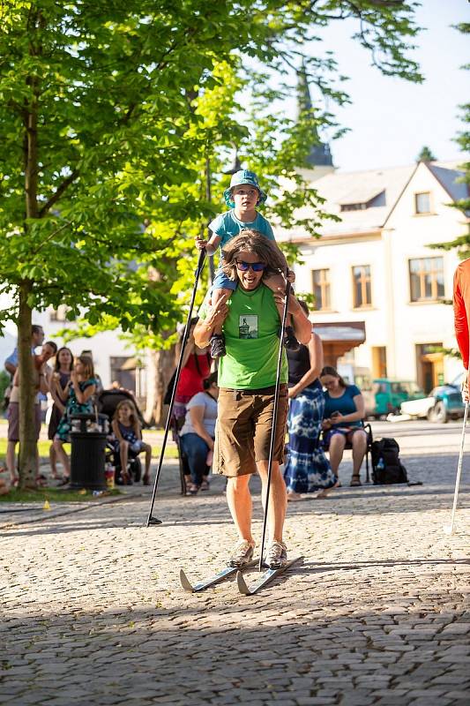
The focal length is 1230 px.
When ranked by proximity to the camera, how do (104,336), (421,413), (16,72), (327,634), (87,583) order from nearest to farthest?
(327,634), (87,583), (16,72), (421,413), (104,336)

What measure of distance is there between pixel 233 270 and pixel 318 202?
2388cm

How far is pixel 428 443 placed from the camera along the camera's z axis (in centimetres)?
2622

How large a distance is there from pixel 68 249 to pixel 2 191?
5.62 ft

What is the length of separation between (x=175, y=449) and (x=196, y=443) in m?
9.35

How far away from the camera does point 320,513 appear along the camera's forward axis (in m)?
11.5

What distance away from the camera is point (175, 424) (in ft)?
48.9

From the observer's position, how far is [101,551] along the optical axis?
904 cm

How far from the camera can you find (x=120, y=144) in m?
13.2

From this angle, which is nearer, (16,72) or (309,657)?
(309,657)

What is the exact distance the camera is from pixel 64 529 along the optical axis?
10.8m

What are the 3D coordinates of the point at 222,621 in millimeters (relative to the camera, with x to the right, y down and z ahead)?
(-61, 1328, 6098)

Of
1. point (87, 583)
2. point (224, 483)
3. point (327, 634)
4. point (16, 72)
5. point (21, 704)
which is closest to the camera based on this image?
point (21, 704)

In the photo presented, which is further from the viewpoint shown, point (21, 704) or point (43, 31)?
point (43, 31)

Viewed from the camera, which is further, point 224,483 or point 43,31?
point 224,483

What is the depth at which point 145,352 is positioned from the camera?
41.5 meters

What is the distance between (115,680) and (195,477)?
384 inches

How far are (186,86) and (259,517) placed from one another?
485 cm

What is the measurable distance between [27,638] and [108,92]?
8820 millimetres

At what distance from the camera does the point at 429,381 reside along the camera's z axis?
61125 mm

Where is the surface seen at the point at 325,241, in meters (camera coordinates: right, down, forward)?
(4.68, -5.75, 63.53)

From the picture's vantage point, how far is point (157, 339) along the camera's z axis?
3072cm

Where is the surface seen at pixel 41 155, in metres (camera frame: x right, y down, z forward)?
(-2.25, -2.29, 14.35)
